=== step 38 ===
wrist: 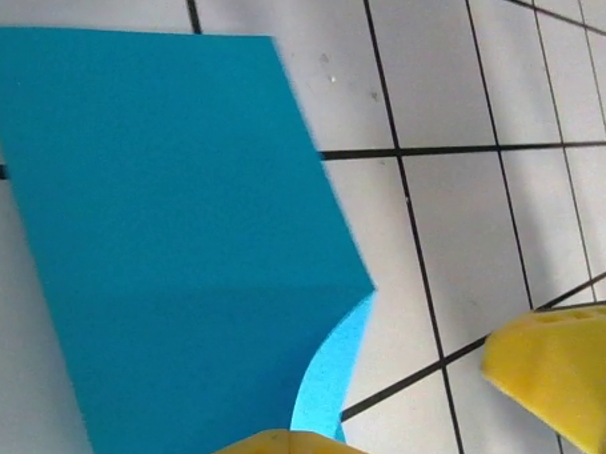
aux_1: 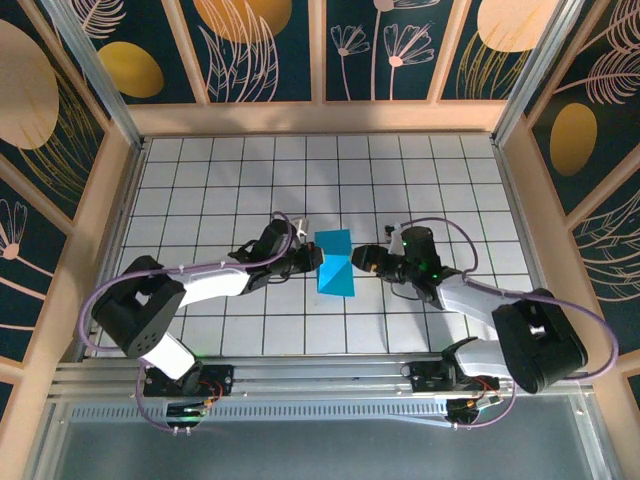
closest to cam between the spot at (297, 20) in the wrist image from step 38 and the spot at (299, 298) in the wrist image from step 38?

the spot at (299, 298) in the wrist image from step 38

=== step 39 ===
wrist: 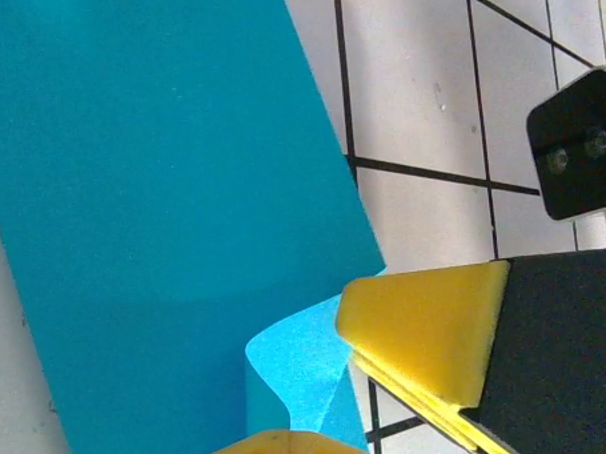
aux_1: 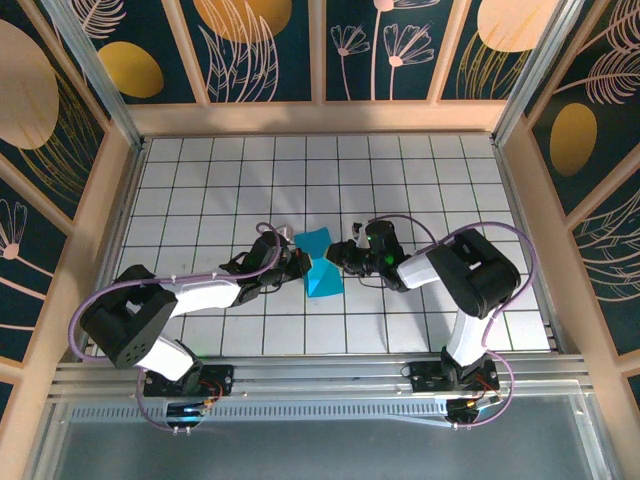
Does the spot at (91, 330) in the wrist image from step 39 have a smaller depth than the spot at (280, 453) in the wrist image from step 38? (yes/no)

no

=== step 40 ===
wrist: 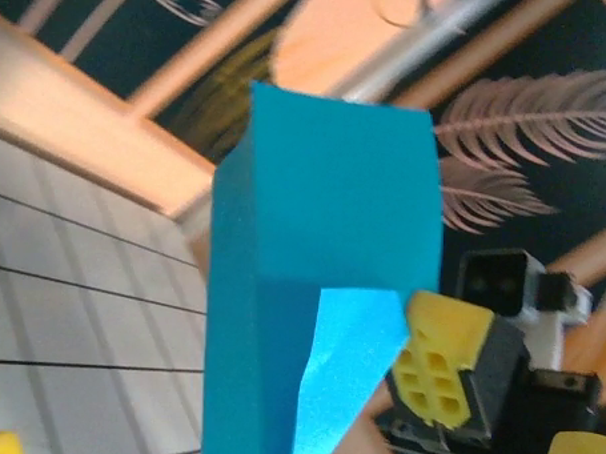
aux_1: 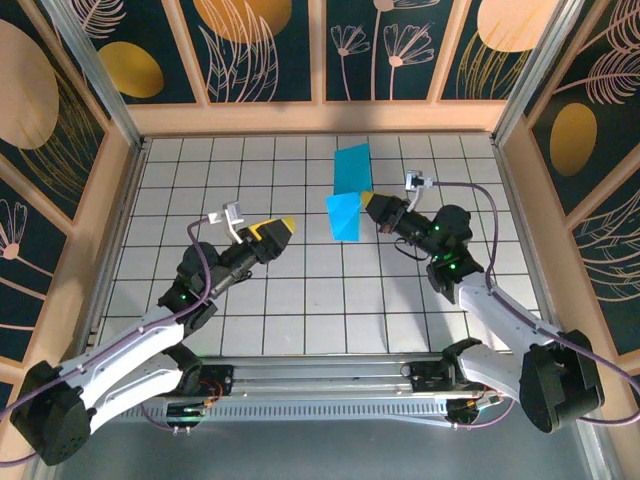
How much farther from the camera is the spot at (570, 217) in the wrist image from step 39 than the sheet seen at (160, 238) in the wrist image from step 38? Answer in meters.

0.031 m

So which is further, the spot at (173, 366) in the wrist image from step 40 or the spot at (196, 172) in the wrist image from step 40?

the spot at (196, 172) in the wrist image from step 40

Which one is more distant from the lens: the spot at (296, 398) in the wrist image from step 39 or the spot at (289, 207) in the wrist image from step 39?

the spot at (289, 207) in the wrist image from step 39

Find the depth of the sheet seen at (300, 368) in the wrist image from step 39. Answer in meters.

roughly 0.150 m

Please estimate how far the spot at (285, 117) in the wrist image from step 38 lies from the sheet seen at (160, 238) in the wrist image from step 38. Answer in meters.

roughly 0.068 m

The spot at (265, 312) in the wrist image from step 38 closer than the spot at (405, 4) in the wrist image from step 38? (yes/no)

yes

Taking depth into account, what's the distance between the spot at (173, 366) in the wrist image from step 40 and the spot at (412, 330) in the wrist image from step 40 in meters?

roughly 0.435 m

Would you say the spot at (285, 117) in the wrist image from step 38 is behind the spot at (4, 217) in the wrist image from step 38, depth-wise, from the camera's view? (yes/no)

yes

